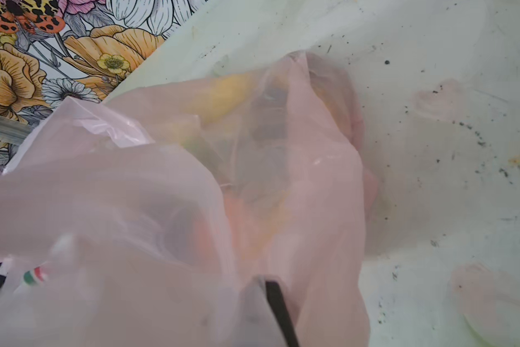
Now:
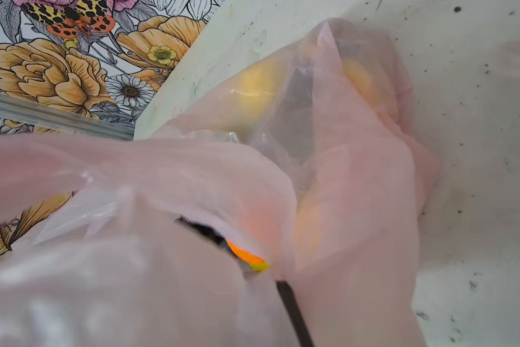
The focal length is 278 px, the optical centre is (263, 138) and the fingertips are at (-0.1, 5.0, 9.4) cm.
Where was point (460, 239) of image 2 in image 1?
[385, 239]
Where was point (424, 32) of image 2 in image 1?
[363, 76]
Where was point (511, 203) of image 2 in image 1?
[421, 210]
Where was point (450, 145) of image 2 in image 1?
[380, 166]
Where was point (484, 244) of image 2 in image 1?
[403, 242]
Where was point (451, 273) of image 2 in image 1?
[380, 266]
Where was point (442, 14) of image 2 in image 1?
[376, 64]
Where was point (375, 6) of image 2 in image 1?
[326, 49]
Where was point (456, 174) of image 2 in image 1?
[384, 189]
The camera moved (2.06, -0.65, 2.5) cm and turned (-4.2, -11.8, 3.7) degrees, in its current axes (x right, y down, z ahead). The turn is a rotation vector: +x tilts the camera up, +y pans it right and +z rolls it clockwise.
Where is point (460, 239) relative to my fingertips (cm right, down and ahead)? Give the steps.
In image 1: (385, 239)
Lens distortion: small, but non-square pixels can throw off triangulation
Depth by eye ≈ 16.4 cm
Right of the camera ≈ 11.6 cm
Down from the camera ≈ 5.5 cm
Offset = (right, down, depth) - fingertips = (11.6, 5.5, 16.4) - (-0.1, 5.0, 9.4) = (11.7, 0.5, 7.0) cm
Between the fingers? no
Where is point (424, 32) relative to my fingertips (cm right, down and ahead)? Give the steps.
In image 1: (363, 76)
Lens distortion: small
Without the rotation = (363, 76) rotated by (4.2, 11.8, -3.7) degrees = (431, 37)
Parallax in x = 431 - 424 = 7 px, too small to triangulate
Depth by eye ≈ 21.0 cm
Right of the camera ≈ 12.2 cm
Down from the camera ≈ -7.6 cm
Offset = (right, down, depth) - fingertips = (12.2, -7.6, 21.0) - (-0.1, 5.0, 9.4) = (12.3, -12.6, 11.6) cm
Between the fingers? no
